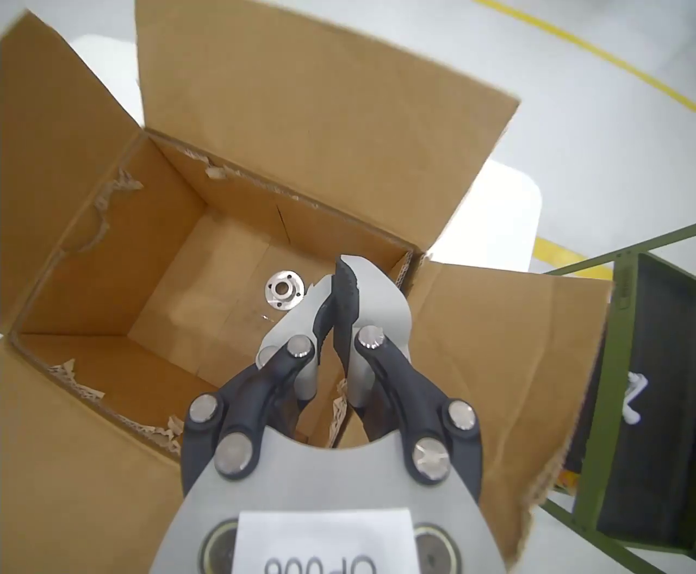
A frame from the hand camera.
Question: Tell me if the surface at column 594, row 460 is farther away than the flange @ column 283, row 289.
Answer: yep

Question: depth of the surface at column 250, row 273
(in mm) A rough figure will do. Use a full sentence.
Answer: The camera is separated from the surface at column 250, row 273 by 382 millimetres.

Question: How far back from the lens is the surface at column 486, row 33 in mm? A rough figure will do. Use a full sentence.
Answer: Seen from the camera, the surface at column 486, row 33 lies at a depth of 1322 millimetres.

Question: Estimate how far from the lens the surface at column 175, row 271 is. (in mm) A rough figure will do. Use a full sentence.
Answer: The estimated depth of the surface at column 175, row 271 from the camera is 375 millimetres.

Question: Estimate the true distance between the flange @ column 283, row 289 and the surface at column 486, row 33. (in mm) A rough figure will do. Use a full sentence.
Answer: The 3D distance between the flange @ column 283, row 289 and the surface at column 486, row 33 comes to 1909 millimetres.

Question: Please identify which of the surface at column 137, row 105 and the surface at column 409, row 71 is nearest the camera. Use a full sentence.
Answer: Out of the surface at column 137, row 105 and the surface at column 409, row 71, closest to the camera is the surface at column 409, row 71.

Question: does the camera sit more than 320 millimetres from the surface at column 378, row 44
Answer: nope

